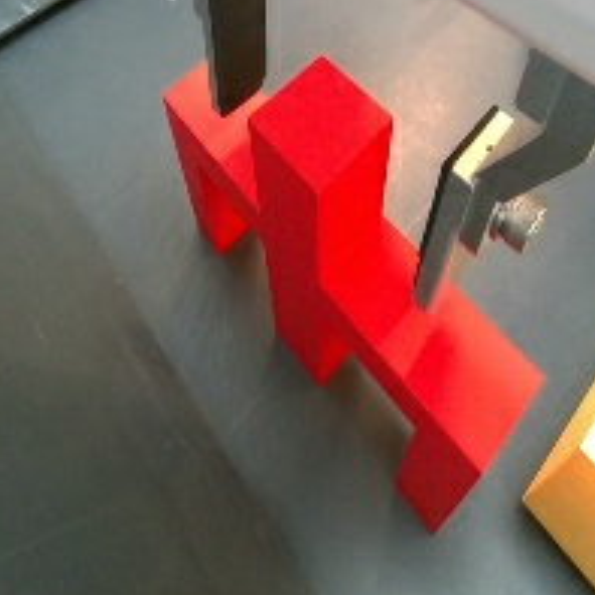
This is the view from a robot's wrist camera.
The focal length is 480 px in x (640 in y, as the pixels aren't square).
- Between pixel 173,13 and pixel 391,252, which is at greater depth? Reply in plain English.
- Between pixel 391,252 and pixel 173,13, the one that lies farther from the camera is pixel 173,13.
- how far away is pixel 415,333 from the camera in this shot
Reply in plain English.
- Pixel 415,333 lies at roughly 14 cm from the camera.
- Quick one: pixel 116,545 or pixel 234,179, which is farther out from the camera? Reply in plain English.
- Between pixel 116,545 and pixel 234,179, the one that lies farther from the camera is pixel 234,179.
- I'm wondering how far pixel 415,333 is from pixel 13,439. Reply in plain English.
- The vector from pixel 13,439 to pixel 415,333 has a length of 12 cm.
